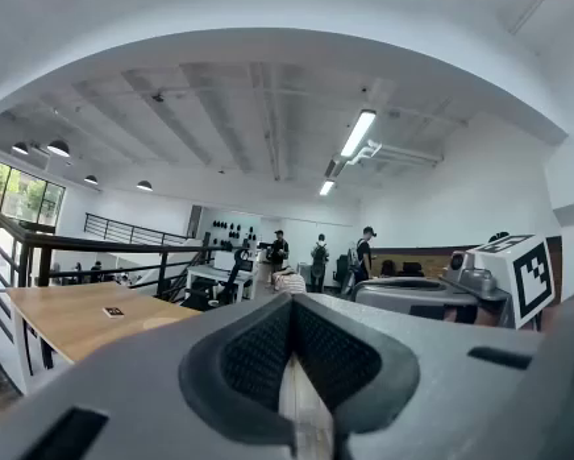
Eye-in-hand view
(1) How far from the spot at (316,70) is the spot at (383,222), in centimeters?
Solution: about 386.2 cm
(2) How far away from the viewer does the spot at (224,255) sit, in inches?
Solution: about 112.7 in
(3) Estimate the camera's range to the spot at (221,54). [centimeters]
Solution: about 76.9 cm
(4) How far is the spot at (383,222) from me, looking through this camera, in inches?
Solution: about 186.4 in
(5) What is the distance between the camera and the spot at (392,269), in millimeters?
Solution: about 4180 mm
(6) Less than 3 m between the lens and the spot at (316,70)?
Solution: yes
